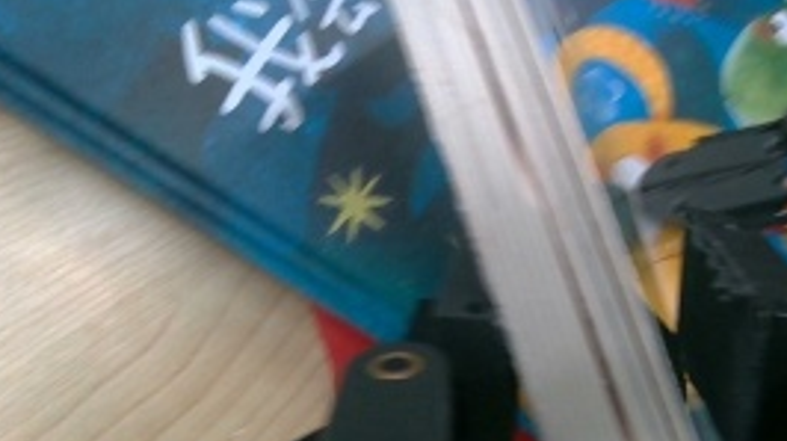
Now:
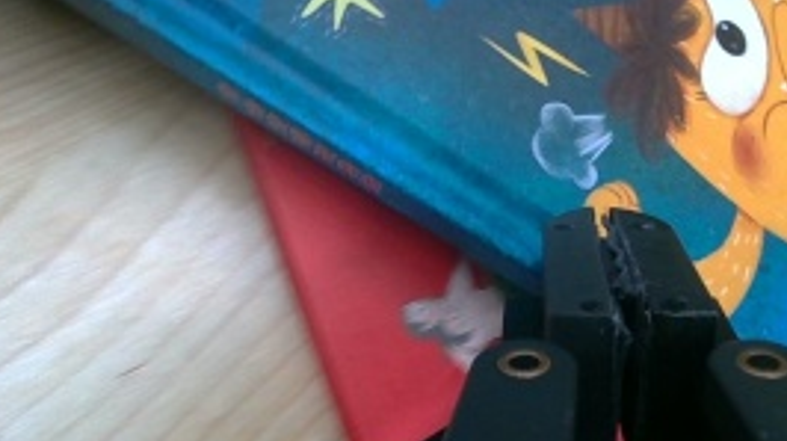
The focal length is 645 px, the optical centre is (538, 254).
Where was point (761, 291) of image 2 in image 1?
hidden
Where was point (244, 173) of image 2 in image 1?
[289, 300]
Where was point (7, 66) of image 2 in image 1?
[142, 236]
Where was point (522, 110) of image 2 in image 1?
hidden
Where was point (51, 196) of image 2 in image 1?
[172, 323]
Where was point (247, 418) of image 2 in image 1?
out of view
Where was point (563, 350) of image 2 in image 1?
on the gripper
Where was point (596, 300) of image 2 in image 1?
on the gripper
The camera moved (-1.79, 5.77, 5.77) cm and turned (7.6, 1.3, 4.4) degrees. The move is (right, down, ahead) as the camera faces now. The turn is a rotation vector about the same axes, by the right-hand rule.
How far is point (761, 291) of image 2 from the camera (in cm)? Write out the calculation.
Match in image 1: hidden, so can't triangulate
Depth by eye ≈ 12.4 cm
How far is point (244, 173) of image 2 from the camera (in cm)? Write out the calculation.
Match in image 1: (289, 300)
Lens distortion: small
Without the rotation = (289, 300) rotated by (-7.6, -1.3, -4.4) degrees = (274, 408)
Disparity in y = 408 - 173 = 235 px
Pixels from centre = 408 - 254 = 154 px
Depth = (focal length × move down - pixels from centre × move ahead) / disparity = (645 × 5.77 - 154 × 5.77) / 235 = (3721.65 - 888.58) / 235 = 2833.07 / 235 = 12.1 cm
